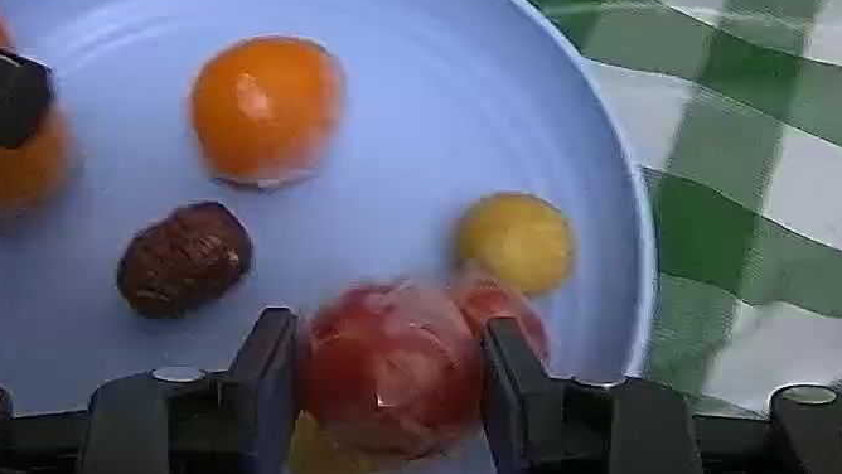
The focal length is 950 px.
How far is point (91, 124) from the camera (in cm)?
24.2
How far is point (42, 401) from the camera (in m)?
0.200
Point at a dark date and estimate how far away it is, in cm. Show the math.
Position in the image: (193, 251)
Opposite edges: (158, 220), (207, 302)
Size in the image = √((207 − 158)² + (302 − 220)²) = 96 px
True size ≈ 2.2 cm
Distance from the camera = focal length × true size / size in the image = 950 × 2.2 / 96 = 21.8 cm
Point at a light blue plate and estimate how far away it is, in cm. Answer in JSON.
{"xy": [465, 97], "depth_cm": 23.8}
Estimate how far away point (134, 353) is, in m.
0.208
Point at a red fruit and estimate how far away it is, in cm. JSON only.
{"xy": [388, 376], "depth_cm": 12.9}
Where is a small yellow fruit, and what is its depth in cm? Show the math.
Position in the image: (514, 235)
Opposite edges: (464, 214), (571, 265)
Size in the image = √((571 − 464)² + (265 − 214)²) = 119 px
True size ≈ 2.6 cm
Distance from the camera = focal length × true size / size in the image = 950 × 2.6 / 119 = 20.8 cm
